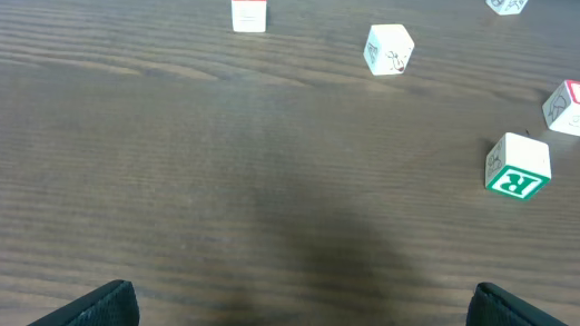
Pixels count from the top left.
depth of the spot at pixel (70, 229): 21 cm
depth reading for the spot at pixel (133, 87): 28 cm
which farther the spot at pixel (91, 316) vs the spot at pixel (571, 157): the spot at pixel (571, 157)
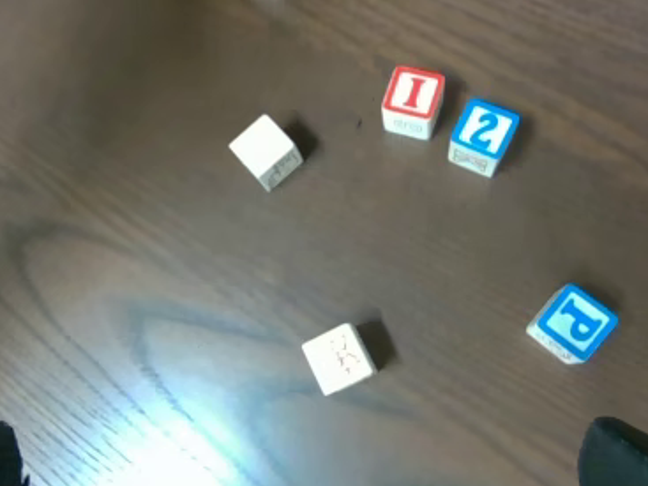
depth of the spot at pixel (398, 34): 39 cm
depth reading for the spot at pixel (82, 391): 36 cm
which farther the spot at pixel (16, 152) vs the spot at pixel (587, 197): the spot at pixel (16, 152)
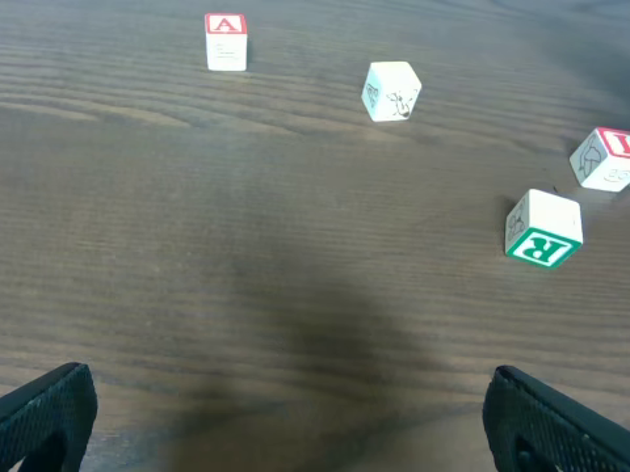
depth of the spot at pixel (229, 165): 27 cm
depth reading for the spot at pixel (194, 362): 20 cm
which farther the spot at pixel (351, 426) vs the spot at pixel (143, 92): the spot at pixel (143, 92)
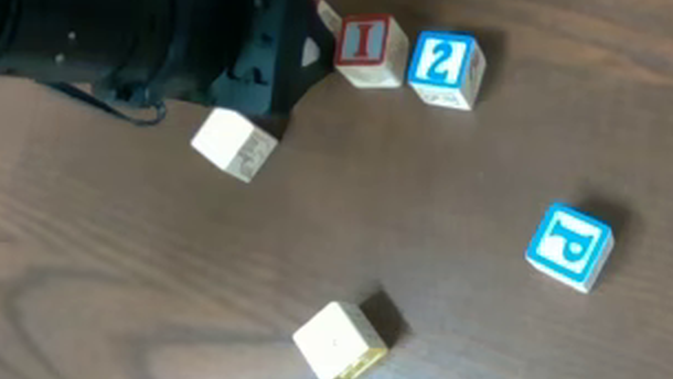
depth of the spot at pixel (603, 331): 33 cm
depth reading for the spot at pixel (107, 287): 46 cm
